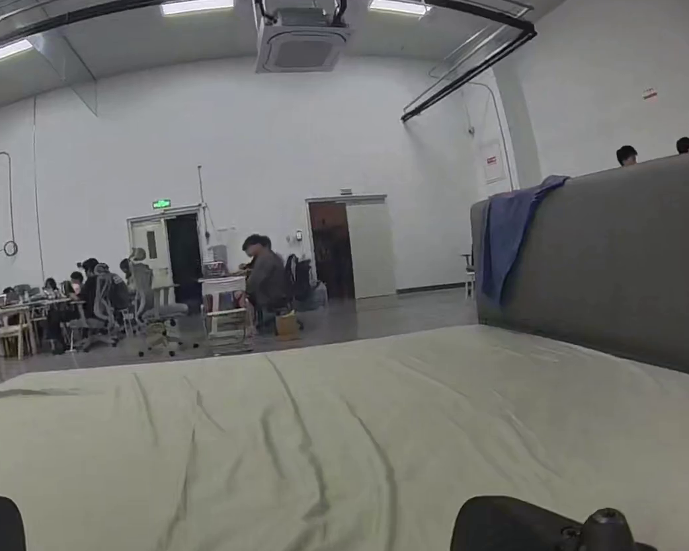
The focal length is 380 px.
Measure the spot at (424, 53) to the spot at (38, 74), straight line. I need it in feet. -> 26.4
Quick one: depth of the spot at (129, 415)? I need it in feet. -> 2.4
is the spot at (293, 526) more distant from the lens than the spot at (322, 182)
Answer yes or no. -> No
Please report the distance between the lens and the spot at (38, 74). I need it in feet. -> 16.2
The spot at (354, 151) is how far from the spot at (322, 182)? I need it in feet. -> 3.2
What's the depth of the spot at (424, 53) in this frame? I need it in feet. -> 25.1
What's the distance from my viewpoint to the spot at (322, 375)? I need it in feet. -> 3.3
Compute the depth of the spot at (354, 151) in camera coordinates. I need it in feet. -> 24.9
